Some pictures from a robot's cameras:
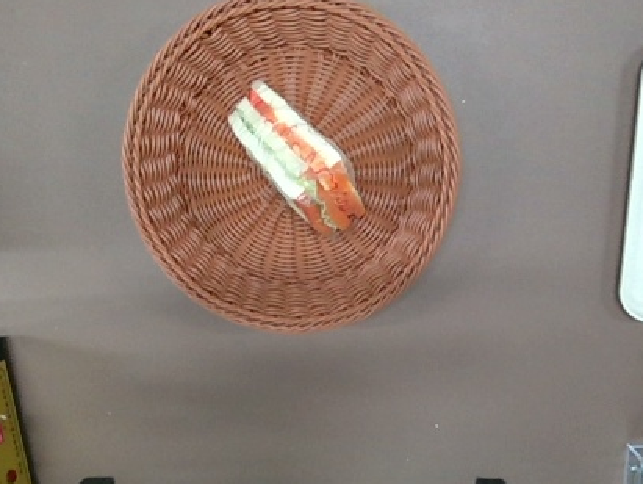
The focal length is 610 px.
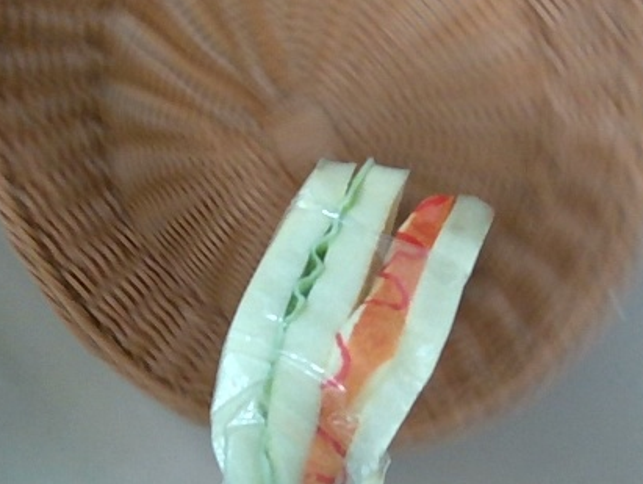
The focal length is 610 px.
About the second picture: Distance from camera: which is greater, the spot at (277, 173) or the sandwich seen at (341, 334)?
From the camera's viewpoint, the farther of the spot at (277, 173) and the sandwich seen at (341, 334) is the spot at (277, 173).
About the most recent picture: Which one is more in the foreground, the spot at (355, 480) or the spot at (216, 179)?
Weighing the spot at (355, 480) against the spot at (216, 179) for camera distance, the nearer is the spot at (355, 480).
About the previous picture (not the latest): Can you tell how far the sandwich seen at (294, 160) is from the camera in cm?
By my estimate, the sandwich seen at (294, 160) is 47.2 centimetres from the camera.
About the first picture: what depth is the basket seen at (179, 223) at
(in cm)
The z-distance from the camera to the basket seen at (179, 223) is 58.0 centimetres.
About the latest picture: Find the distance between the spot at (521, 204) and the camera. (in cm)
The spot at (521, 204) appears at a camera distance of 26.8 centimetres.
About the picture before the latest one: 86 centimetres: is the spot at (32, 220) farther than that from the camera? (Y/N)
N
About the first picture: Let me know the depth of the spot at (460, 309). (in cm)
The distance between the camera and the spot at (460, 309) comes out to 60.2 centimetres.
